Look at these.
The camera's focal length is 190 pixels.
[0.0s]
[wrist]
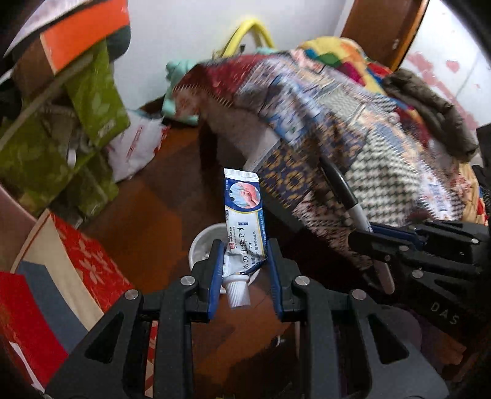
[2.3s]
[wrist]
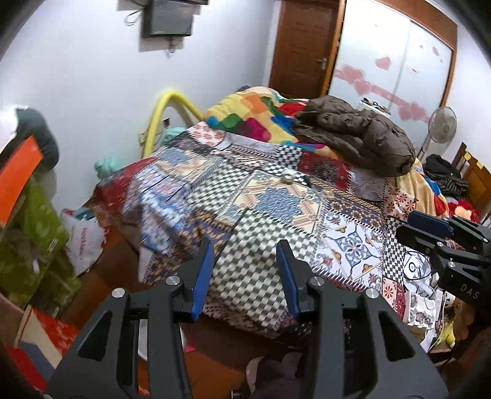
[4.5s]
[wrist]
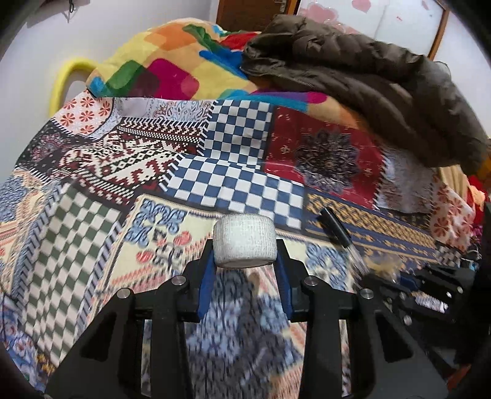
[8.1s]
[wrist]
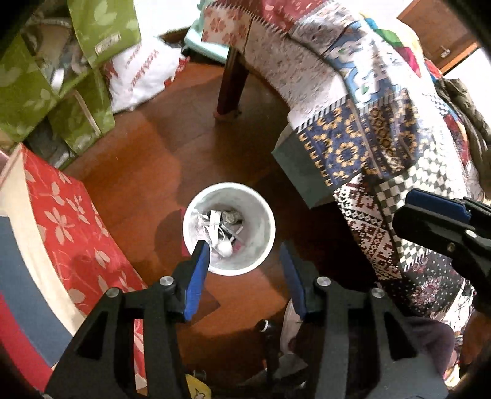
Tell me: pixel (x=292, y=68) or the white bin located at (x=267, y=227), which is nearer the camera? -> Pixel (x=292, y=68).
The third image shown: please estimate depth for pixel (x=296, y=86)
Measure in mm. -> 276 mm.
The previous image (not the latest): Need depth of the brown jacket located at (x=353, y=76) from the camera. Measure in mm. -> 224 mm.
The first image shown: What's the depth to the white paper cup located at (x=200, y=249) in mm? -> 498 mm.
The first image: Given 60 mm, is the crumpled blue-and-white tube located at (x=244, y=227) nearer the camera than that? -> No.
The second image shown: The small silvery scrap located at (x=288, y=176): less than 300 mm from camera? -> No.
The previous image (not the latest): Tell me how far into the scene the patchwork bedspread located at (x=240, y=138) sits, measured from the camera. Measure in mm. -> 278 mm.
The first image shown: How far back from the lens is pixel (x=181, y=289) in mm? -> 71 mm.
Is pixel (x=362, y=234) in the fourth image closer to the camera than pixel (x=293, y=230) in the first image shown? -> Yes.
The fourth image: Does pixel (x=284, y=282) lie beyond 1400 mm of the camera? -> No.
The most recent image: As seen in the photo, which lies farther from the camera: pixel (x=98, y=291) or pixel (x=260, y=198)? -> Pixel (x=260, y=198).
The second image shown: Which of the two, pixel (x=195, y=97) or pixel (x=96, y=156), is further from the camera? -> Pixel (x=195, y=97).
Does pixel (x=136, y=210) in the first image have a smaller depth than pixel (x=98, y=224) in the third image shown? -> No.
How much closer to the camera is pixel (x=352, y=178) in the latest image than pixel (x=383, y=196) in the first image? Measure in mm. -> 57 mm.
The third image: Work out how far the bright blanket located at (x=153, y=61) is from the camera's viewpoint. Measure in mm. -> 301 mm.
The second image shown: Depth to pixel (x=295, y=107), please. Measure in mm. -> 955 mm.
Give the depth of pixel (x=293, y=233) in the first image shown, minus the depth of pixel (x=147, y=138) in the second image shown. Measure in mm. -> -414 mm.
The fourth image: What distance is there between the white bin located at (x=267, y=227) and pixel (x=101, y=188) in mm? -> 528 mm.
